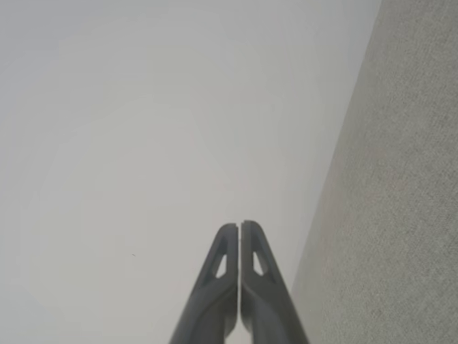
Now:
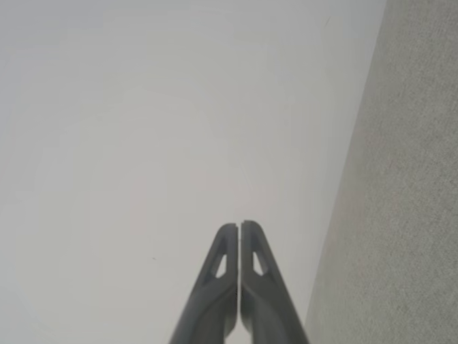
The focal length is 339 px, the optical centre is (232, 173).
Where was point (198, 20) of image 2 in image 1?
[193, 21]
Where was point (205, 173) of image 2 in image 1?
[191, 172]
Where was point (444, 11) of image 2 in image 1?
[431, 31]
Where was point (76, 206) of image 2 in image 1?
[58, 199]
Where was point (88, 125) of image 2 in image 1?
[75, 117]
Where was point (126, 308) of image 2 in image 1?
[103, 304]
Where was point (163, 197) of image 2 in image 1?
[147, 194]
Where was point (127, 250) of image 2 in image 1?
[108, 246]
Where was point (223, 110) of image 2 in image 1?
[213, 111]
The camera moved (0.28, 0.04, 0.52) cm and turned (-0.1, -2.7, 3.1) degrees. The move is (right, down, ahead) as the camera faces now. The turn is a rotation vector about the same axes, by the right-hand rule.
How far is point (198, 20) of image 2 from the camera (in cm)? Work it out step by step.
Same point in image 1: (193, 21)
Lens distortion: small
With the camera's turn undone = (193, 21) rotated by (0.1, 2.7, -3.1) degrees = (201, 23)
Disparity in x = 201 − 198 = 3 px, too small to triangulate
Depth by eye ≈ 49.1 cm
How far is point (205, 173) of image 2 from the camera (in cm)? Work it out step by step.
Same point in image 1: (191, 172)
Lens distortion: small
With the camera's turn undone = (191, 172) rotated by (0.1, 2.7, -3.1) degrees = (207, 173)
Disparity in x = 207 − 205 = 2 px, too small to triangulate
Depth by eye ≈ 58.9 cm
